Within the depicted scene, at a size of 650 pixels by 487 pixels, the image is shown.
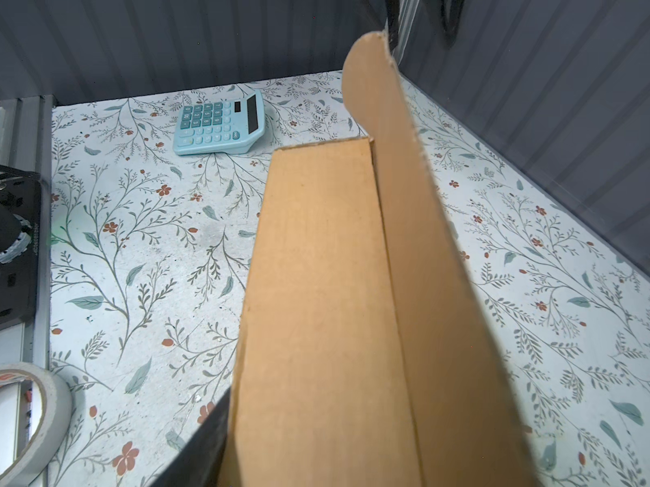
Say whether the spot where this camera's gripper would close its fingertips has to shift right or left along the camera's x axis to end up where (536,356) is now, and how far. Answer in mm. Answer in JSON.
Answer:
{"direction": "right", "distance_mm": 241}

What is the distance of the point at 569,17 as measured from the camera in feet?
1.361

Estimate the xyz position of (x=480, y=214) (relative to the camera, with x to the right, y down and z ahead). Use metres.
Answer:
(0.247, -0.044, 0.430)

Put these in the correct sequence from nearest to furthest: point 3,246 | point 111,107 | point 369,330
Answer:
1. point 369,330
2. point 3,246
3. point 111,107

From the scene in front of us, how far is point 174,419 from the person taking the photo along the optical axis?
0.243 m

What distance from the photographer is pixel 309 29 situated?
23.53 inches

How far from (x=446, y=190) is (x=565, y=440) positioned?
1.053ft

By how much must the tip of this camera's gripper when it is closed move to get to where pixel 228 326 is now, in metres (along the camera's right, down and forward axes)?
(-0.104, 0.033, 0.196)

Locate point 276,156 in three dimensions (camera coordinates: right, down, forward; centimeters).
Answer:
(-2.2, -3.7, 12.5)

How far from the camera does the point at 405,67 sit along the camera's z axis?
719 mm

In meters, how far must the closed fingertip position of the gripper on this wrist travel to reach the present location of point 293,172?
0.082

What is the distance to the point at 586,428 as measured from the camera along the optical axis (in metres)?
0.275

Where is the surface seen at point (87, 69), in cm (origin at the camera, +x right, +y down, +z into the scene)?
(-41.8, -28.7, 47.9)

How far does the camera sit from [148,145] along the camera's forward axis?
0.432m

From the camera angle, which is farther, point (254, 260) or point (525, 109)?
point (525, 109)

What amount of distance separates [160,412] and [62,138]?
0.423 meters

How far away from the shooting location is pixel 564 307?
0.352 m

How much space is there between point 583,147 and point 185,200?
24.92 inches

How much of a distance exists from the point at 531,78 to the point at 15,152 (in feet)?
2.740

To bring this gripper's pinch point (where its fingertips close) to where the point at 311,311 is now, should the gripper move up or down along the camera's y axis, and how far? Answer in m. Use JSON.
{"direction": "up", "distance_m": 0.031}

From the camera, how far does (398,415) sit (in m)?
0.063

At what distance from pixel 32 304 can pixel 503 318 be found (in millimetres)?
516

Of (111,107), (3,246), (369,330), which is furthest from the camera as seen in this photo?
(111,107)

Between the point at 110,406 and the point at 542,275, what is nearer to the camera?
the point at 110,406

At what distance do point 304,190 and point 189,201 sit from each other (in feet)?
1.069

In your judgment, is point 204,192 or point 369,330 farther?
point 204,192

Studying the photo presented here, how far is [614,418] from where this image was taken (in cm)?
28.3
